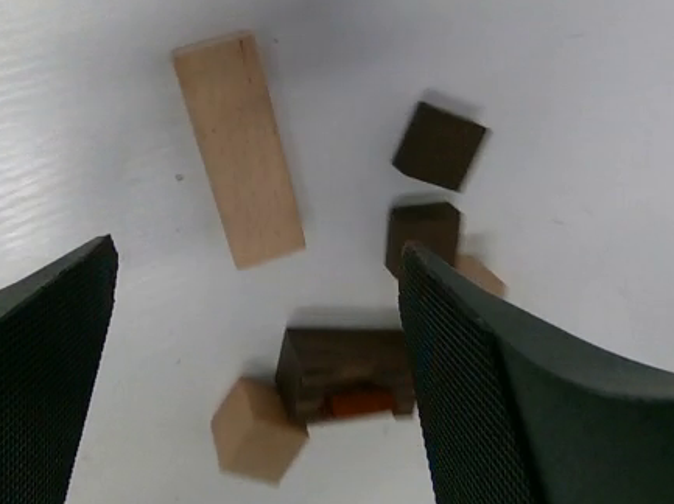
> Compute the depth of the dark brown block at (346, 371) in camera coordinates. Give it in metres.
~0.257 metres
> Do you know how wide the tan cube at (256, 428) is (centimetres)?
~4.1 centimetres
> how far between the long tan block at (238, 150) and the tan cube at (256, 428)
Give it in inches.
~4.8 inches
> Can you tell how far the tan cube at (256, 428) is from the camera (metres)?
~0.258 metres
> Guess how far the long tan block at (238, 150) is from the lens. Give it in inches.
~9.0 inches
